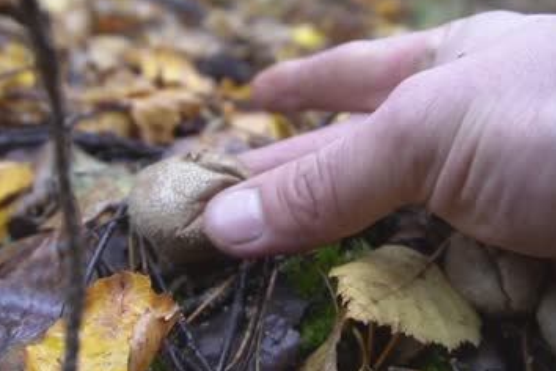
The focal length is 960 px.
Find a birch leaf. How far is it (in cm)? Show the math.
Location: (406, 297)
Endpoints: (338, 266), (479, 330)
Apparent size = sqrt((479 - 338)^2 + (330 - 266)^2) = 155 px
Real size: about 4.1 cm
Distance from the camera = focal length * real size / apparent size = 960 * 4.1 / 155 = 25.4 cm
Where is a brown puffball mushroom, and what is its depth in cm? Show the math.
Location: (181, 203)
Endpoints: (153, 246), (214, 153)
Apparent size = sqrt((214 - 153)^2 + (246 - 153)^2) = 111 px
Real size: about 3.1 cm
Distance from the camera = focal length * real size / apparent size = 960 * 3.1 / 111 = 26.8 cm
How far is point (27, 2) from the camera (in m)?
0.162
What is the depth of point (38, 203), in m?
0.317
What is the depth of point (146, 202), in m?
0.265
